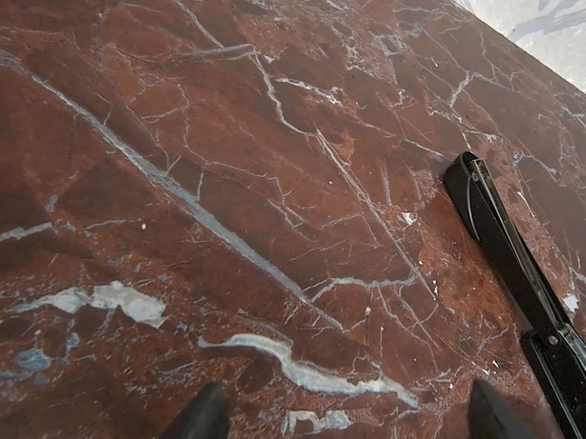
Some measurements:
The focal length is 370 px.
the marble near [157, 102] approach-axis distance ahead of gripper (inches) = 6.4
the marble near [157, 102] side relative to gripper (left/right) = left
